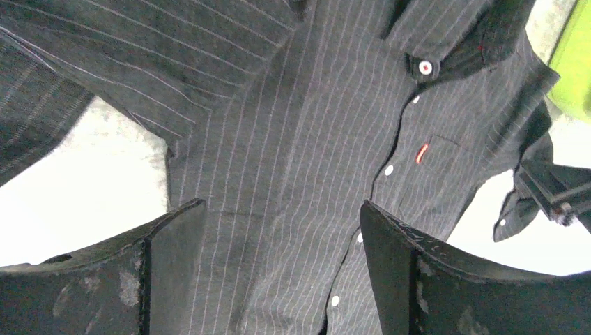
Prompt: How far does the spot at pixel (389, 40) lie from the point of view of this shot?
Response: approximately 25.3 cm

Prompt: Determine the distance from the spot at pixel (381, 36) to the spot at pixel (384, 301).
Response: approximately 22.2 cm

Prompt: What distance is there between the spot at pixel (389, 40) and the spot at pixel (18, 113)?
Response: approximately 25.6 cm

Prompt: Now determine: the spot at pixel (18, 113) or the spot at pixel (164, 310), which is farther from the camera?
Response: the spot at pixel (18, 113)

Prompt: Estimate the distance between the camera and the spot at pixel (384, 301).
Response: approximately 10.8 cm

Prompt: Could you estimate how much farther the spot at pixel (403, 149) is from the camera than the spot at pixel (279, 19)?
Response: approximately 15.8 cm

Prompt: Give the 3D distance separating the spot at pixel (279, 19) and the spot at pixel (164, 310).
Response: approximately 15.4 cm

Prompt: Checking: how far is the spot at pixel (381, 36) from my camera right now?
Response: approximately 25.6 cm

